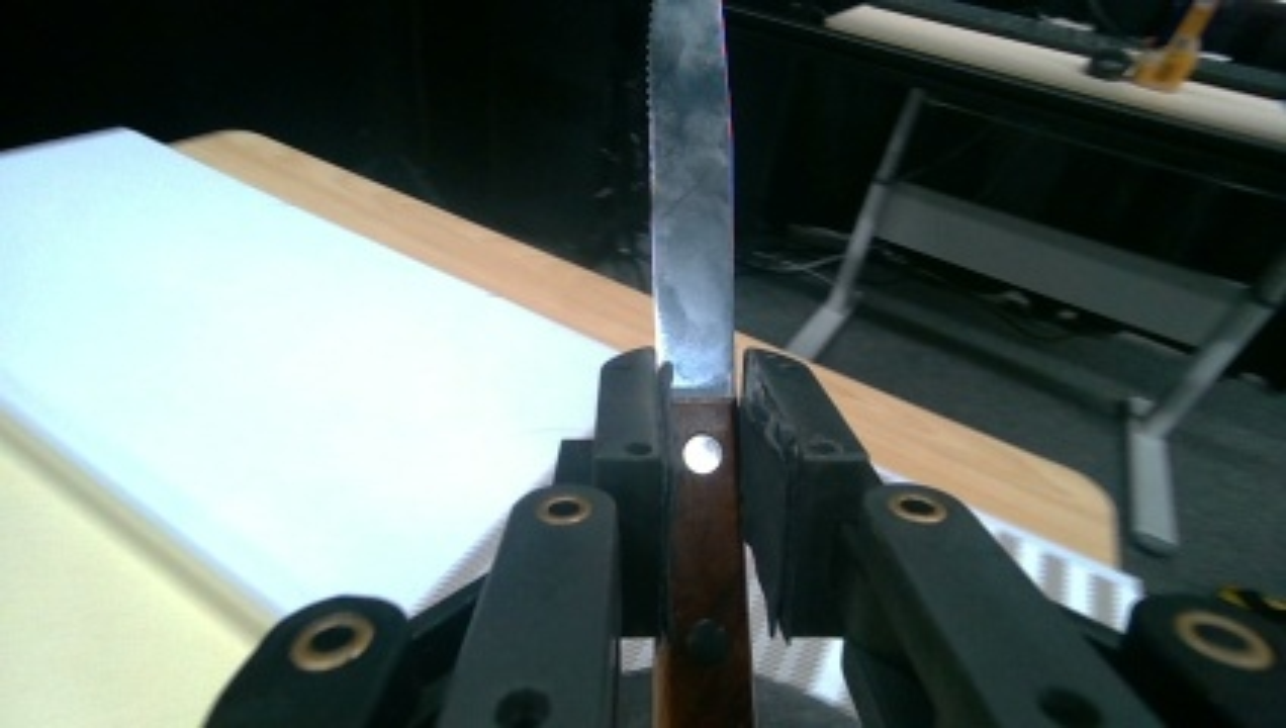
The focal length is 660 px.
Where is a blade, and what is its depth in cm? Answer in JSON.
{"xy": [699, 365], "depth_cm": 9.6}
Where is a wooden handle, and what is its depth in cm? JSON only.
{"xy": [702, 696], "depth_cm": 7.8}
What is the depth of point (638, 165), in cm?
170.7
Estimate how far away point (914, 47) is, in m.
0.965
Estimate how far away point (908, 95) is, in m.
1.364
